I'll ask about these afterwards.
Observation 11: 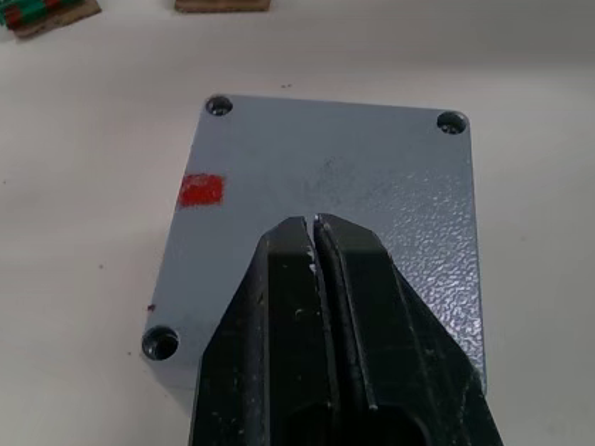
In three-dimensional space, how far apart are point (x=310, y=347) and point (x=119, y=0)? 25.2 centimeters
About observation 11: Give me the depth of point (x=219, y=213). 13.3 centimeters
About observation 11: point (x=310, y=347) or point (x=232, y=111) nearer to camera Point (x=310, y=347)
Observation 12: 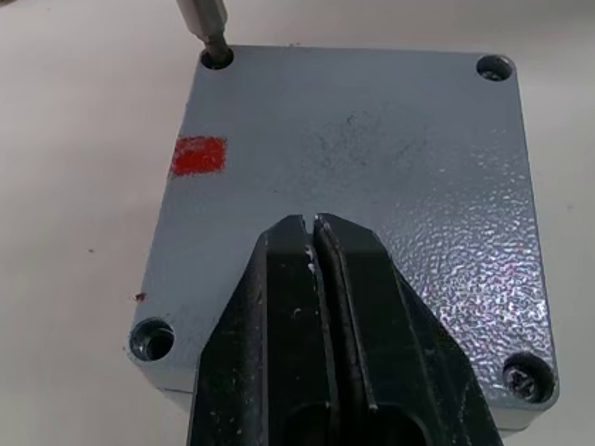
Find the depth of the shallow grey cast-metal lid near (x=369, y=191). 10.9 centimeters
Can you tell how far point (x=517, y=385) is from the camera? 9.3 centimeters
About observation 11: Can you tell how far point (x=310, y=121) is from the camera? 14.7 centimeters
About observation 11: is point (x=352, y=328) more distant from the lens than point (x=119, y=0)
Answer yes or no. No
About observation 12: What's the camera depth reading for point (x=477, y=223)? 10.6 centimeters
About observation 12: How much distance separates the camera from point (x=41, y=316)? 15.7 centimeters
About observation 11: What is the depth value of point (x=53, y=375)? 16.9 centimeters
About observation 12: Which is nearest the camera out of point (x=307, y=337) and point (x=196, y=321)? Point (x=307, y=337)
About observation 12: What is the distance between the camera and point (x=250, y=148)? 11.4 centimeters
